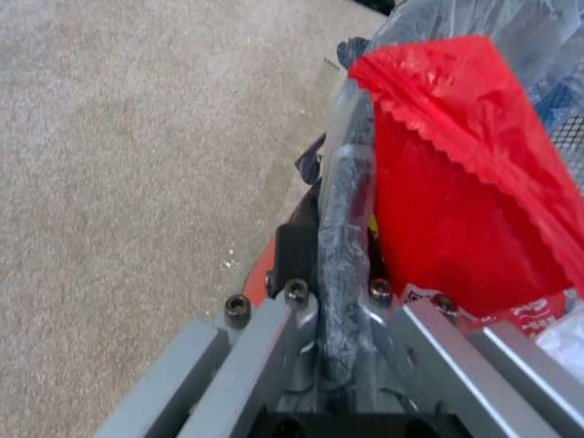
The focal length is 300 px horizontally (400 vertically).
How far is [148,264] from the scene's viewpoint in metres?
0.390

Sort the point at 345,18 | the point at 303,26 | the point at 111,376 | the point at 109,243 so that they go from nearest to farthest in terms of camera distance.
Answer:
the point at 111,376 → the point at 109,243 → the point at 303,26 → the point at 345,18

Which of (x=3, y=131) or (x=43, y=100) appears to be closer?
(x=3, y=131)

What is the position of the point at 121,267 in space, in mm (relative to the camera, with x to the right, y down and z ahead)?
(-219, 47, 378)

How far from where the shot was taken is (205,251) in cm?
42.2

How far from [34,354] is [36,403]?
0.127ft

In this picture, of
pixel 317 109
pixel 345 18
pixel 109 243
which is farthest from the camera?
pixel 345 18

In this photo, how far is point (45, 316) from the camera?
0.331 metres

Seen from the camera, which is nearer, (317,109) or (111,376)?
(111,376)

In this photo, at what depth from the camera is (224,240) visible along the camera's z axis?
1.438 feet

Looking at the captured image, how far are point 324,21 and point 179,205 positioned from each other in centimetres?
57.7

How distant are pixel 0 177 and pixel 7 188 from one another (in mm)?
15

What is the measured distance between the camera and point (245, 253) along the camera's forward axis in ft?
1.441

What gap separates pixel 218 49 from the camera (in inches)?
24.02

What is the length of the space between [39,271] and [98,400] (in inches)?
5.47

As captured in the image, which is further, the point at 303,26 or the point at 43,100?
the point at 303,26

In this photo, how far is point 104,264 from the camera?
37.3 centimetres

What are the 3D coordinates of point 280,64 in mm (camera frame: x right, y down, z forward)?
(-26, -254, 653)

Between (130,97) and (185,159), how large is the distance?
128 millimetres

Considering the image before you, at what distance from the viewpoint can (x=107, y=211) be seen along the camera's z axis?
1.317ft

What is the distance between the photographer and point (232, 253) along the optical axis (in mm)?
433

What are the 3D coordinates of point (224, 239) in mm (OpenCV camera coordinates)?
(-99, 24, 438)

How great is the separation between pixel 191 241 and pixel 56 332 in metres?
0.169
